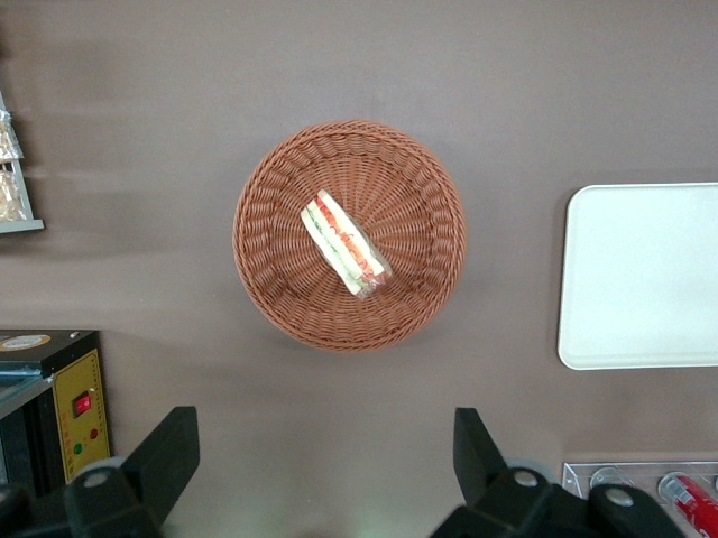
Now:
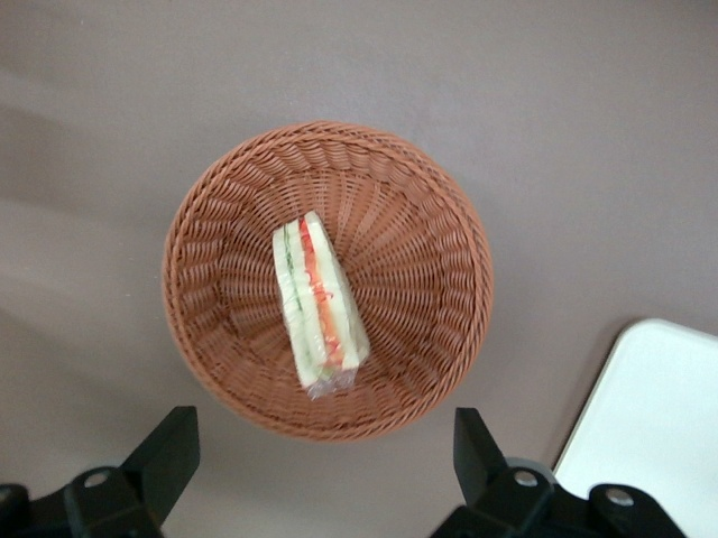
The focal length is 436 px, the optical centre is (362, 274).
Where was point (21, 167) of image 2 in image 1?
[120, 230]
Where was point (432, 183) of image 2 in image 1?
[393, 141]
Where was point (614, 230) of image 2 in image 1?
[534, 132]
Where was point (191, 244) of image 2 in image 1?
[249, 240]
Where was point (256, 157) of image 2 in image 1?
[273, 165]
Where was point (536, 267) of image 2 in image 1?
[490, 177]
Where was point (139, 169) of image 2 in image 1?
[196, 205]
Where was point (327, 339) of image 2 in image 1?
[358, 261]
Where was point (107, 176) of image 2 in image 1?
[176, 217]
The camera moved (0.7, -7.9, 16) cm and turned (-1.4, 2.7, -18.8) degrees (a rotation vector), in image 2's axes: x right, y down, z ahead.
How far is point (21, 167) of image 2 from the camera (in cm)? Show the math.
In image 1: (120, 230)
Lens distortion: small
Corrected for the turn = (120, 230) rotated by (1.4, -2.7, 18.8) degrees = (121, 136)
Parallax in x = 121 - 21 = 100 px
Pixels from centre = 121 - 362 = -241 px
Depth = (focal length * move right - pixels from centre * move ahead) / parallax = (436 * 0.7 - (-241) * 16) / 100 = (305.2 - (-3856)) / 100 = 4161.2 / 100 = 41.6 cm
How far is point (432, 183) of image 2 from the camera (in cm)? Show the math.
In image 1: (393, 141)
Lens distortion: small
Corrected for the turn = (393, 141) rotated by (1.4, -2.7, 18.8) degrees = (416, 144)
Parallax in y = 144 - 183 = -39 px
Pixels from centre = 144 - 274 = -130 px
Depth = (focal length * move down - pixels from centre * move ahead) / parallax = (436 * (-7.9) - (-130) * 16) / (-39) = (-3444.4 - (-2080)) / (-39) = -1364.4 / (-39) = 35.0 cm
